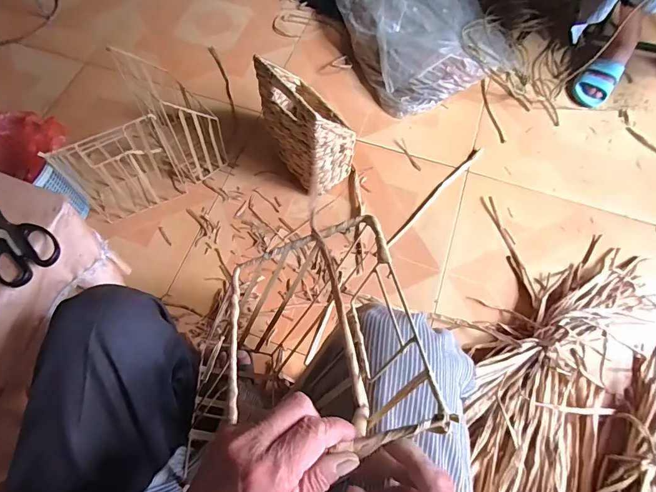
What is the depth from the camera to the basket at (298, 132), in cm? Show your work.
Edge pixels: (252, 59), (351, 166)
Physical size parallel to the image plane ≈ 34.1 cm
Size in pixels = √((351 − 252)² + (166 − 59)²) = 146 px
Focal length ≈ 380 px
Depth = focal length × physical size / size in pixels = 380 × 34.1 / 146 = 88.8 cm
